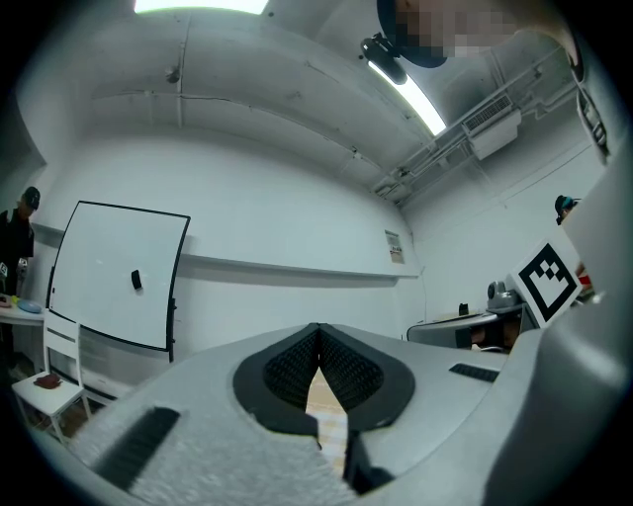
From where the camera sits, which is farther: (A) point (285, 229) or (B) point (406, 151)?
(B) point (406, 151)

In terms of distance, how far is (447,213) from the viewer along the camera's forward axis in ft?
6.619

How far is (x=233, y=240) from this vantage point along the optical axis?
1.096m

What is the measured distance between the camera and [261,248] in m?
1.191

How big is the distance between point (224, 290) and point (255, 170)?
1.236m

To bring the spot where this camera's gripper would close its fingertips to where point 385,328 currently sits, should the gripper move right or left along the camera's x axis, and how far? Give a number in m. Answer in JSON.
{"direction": "right", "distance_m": 0.911}

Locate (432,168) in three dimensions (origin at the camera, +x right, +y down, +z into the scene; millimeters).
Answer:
(2213, -1560, 2191)

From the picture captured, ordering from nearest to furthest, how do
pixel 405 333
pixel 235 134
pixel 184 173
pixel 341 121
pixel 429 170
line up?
1. pixel 184 173
2. pixel 235 134
3. pixel 341 121
4. pixel 405 333
5. pixel 429 170

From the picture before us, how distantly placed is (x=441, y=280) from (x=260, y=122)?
3426mm

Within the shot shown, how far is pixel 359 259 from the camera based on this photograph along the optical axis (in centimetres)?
171.2

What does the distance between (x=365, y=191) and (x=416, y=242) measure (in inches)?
53.51

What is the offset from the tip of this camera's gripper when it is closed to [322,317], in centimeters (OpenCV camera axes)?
(6.1, 61.4, 129.0)

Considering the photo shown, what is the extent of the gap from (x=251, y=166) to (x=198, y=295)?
1.356m

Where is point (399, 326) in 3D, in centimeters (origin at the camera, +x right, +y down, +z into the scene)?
(122.1, 112.2, 188.8)

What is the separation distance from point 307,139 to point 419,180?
89.46 inches

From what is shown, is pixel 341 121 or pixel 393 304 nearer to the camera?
pixel 341 121

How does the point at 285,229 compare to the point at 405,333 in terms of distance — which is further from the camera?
the point at 405,333

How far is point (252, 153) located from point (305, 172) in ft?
2.240

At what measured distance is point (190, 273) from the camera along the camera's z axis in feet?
3.194

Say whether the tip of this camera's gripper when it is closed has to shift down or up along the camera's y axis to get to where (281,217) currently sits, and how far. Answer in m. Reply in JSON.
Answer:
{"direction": "up", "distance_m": 0.365}

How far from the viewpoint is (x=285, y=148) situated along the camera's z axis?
5.776 ft

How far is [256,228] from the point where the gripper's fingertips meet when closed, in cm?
125.3

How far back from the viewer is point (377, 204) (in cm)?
243.0

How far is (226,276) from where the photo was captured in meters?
1.118

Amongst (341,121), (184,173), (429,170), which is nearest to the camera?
(184,173)

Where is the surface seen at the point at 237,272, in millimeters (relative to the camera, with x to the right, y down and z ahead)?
(-660, 185, 1172)

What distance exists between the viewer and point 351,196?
210.4 centimetres
